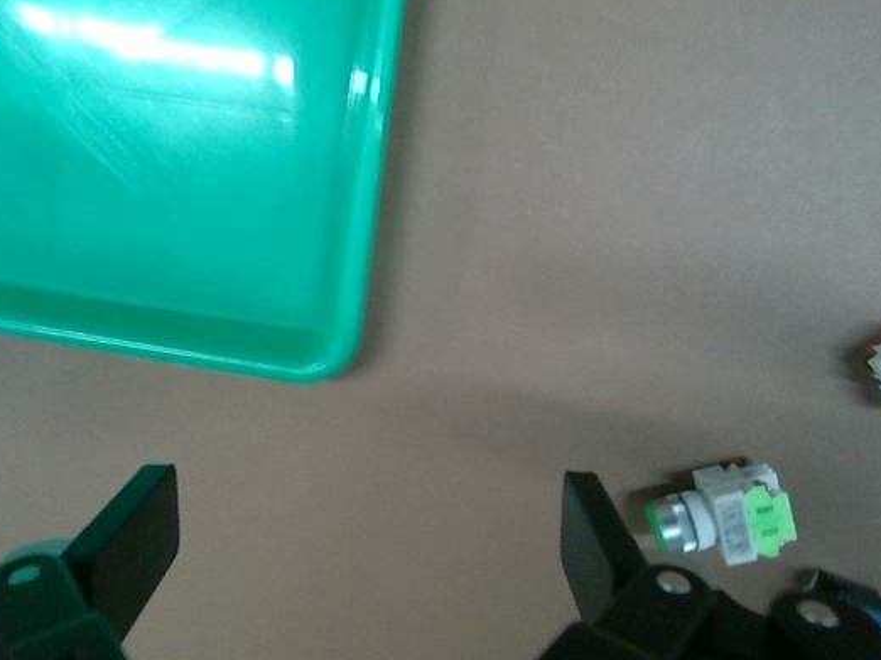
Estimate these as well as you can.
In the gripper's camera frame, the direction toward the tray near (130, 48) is up.
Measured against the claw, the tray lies left.
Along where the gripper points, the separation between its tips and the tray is 17.0 cm.
